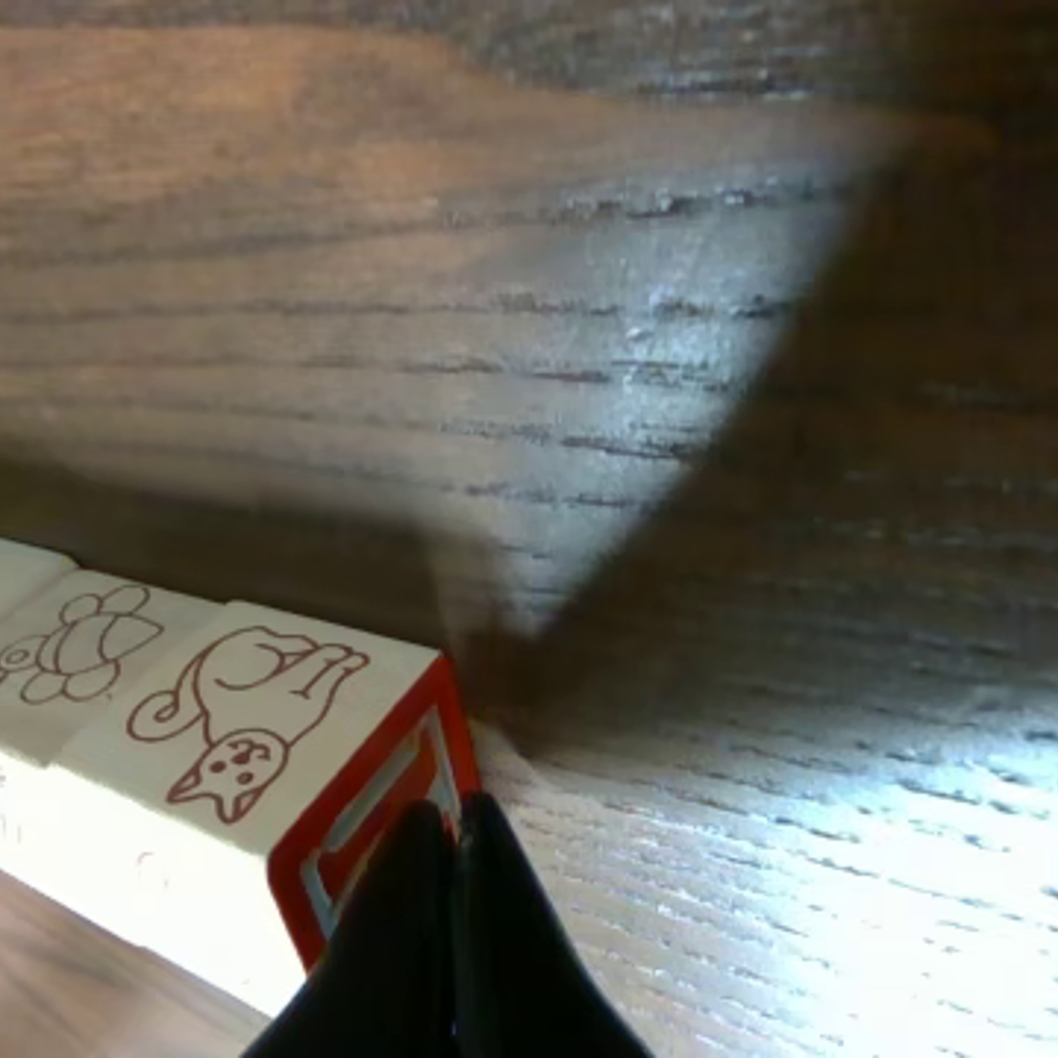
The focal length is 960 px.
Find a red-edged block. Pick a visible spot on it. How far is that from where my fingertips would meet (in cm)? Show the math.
Where the fingertips would meet: at (427, 875), depth ~ 9.5 cm
Red-edged block: at (415, 765), depth ~ 9.7 cm
Ahead = object depth - fingertip depth = 9.7 - 9.5 = 0.2 cm
Right of the fingertips ~ -0.1 cm
Down from the fingertips ~ -1.0 cm
Distance = sqrt(ahead**2 + right**2 + down**2) = sqrt(0.2**2 + (-0.1)**2 + (-1.0)**2) = 1.0 cm
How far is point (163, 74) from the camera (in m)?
0.079
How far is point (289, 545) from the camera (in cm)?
10.3
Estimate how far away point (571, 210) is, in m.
0.066
